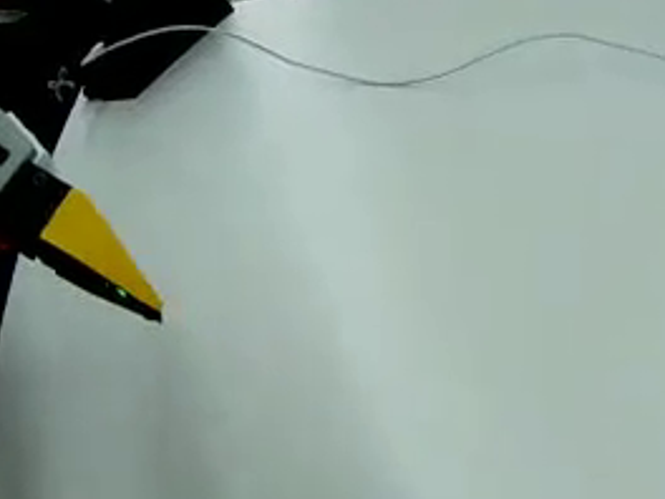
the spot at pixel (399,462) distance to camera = 0.196 m
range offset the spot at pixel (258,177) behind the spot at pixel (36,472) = 0.132 m
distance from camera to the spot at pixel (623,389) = 0.199 m
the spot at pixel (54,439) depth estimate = 0.222 m
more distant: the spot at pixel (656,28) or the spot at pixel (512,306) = The spot at pixel (656,28)
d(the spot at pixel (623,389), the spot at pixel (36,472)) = 0.274 m
